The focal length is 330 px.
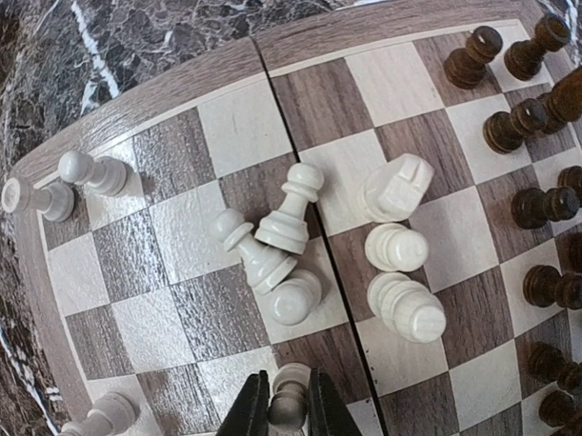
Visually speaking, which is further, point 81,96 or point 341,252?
point 81,96

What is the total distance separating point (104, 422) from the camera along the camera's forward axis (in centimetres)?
9.5

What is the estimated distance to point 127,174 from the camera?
118 millimetres

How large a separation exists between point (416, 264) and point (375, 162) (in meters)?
0.043

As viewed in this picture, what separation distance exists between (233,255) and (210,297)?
0.017 m

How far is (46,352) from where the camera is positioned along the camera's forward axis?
11.8 cm

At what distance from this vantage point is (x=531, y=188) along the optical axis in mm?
97

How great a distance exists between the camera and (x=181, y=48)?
0.147 metres

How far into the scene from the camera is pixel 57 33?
0.522ft

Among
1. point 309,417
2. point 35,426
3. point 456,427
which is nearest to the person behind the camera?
point 309,417

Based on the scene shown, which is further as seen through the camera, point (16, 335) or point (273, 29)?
point (16, 335)

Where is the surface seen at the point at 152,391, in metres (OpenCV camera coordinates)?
(-0.056, 0.070, 0.111)

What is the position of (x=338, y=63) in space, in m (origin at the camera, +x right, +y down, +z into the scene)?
(0.018, -0.058, 0.112)

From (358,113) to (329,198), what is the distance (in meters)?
0.032

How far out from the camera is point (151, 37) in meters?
0.150

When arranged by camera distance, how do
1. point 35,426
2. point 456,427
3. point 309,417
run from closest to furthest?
point 309,417, point 456,427, point 35,426

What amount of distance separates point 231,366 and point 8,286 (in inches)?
6.41

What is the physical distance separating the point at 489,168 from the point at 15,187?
0.175 m

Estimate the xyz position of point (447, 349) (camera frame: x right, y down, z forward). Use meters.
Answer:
(0.056, 0.047, 0.102)

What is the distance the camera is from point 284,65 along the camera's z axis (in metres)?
0.114

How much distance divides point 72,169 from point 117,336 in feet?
0.224

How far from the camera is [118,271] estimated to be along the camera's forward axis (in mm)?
115
